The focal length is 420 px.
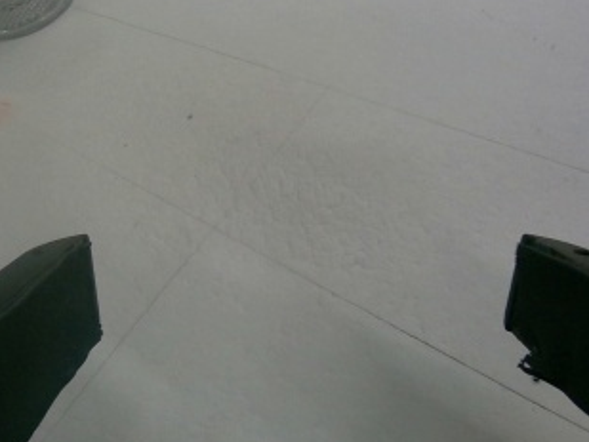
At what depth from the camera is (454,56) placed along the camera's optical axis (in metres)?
0.211

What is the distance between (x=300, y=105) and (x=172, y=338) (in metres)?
0.121

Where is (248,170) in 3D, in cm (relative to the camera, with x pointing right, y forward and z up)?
(-2.0, 18.1, 2.2)

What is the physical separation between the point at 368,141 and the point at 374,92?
0.104ft

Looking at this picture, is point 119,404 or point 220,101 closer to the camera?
point 119,404

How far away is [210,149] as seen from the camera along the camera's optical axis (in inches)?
7.46

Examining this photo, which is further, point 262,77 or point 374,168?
point 262,77

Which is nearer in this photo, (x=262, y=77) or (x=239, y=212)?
(x=239, y=212)

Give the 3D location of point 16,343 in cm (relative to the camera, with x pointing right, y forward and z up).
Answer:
(-4.3, 6.0, -1.9)

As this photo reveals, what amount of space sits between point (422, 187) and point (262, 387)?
0.322 feet

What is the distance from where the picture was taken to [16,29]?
26.0 centimetres

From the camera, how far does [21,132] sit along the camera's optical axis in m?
0.206

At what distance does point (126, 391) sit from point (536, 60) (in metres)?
0.229

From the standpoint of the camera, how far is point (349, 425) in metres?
0.126

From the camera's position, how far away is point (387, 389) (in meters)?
0.131

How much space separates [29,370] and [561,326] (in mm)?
93

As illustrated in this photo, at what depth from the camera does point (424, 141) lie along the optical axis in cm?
18.3

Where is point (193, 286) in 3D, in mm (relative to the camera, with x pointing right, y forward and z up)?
(-38, 153, -25)

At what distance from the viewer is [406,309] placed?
14.4 cm

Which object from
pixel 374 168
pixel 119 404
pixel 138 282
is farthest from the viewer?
pixel 374 168

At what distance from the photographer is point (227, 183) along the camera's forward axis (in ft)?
0.584

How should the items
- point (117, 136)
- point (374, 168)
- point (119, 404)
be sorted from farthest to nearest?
point (117, 136) > point (374, 168) > point (119, 404)

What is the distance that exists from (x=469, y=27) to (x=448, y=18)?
0.042 ft
